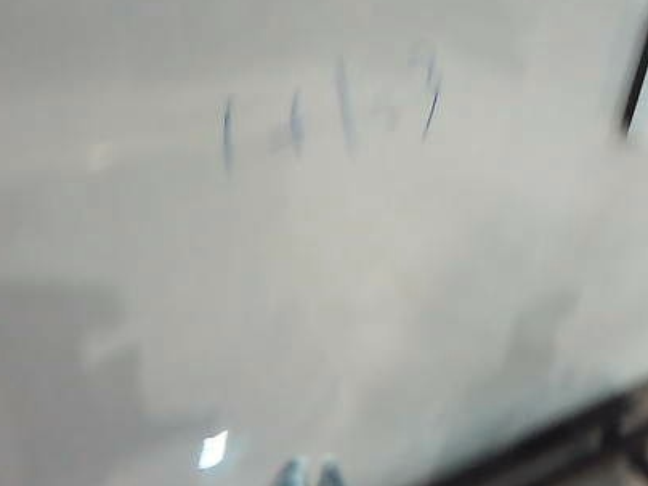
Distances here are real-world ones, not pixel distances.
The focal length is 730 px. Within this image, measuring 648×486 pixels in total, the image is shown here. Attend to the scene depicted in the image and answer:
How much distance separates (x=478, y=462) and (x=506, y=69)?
1.492ft

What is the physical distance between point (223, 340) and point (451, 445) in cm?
32.5

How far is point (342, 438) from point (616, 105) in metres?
0.353

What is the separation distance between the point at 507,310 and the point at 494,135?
0.633 ft

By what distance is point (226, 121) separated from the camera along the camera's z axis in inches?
15.82

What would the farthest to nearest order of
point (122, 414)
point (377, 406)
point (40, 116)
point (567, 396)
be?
point (567, 396)
point (377, 406)
point (122, 414)
point (40, 116)

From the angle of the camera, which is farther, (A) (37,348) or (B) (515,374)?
(B) (515,374)

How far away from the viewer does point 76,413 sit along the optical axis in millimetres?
468

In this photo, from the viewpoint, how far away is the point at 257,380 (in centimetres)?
53.0

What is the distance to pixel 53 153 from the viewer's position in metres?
0.370

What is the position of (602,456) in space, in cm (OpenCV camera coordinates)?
(33.3, 25.5, 86.7)

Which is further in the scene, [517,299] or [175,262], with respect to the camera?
[517,299]

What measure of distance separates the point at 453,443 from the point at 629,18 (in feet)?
1.408

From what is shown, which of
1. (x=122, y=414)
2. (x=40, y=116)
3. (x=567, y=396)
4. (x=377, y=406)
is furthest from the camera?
(x=567, y=396)

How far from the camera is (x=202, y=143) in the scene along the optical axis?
403 millimetres

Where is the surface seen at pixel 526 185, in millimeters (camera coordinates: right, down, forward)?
(159, -45, 558)

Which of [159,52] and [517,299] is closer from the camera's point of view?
[159,52]

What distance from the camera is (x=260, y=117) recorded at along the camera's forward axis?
410 mm

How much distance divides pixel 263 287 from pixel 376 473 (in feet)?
0.922

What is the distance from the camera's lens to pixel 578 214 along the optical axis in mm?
611

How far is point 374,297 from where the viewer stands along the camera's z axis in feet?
1.780

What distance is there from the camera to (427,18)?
1.396 feet

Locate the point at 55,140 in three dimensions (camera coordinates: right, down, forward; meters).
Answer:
(-0.131, -0.051, 0.366)
